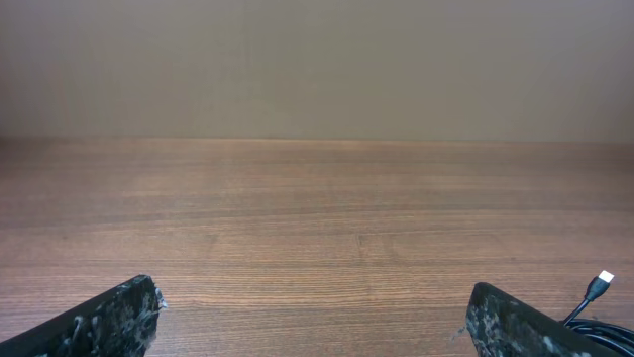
**Pick the farther one: pixel column 267, row 75 or pixel column 183, row 287.**
pixel column 267, row 75

**Check whether the distance from the camera to pixel column 261, row 265 is below 0.51 m.**
yes

**Q: distance between pixel column 615, row 15 and pixel column 183, row 287 in metres?**
0.752

**Need depth of pixel column 179, row 111 from the camera. I need it in metres.**
0.585

**how far is it pixel column 179, row 111 to pixel column 545, row 104
I need it in metres.**
0.676

**How far is pixel column 447, row 164 from where the picture was taken in metres?**
0.550

**does pixel column 615, row 15 exceed 0.4 m in distance from the camera**
yes

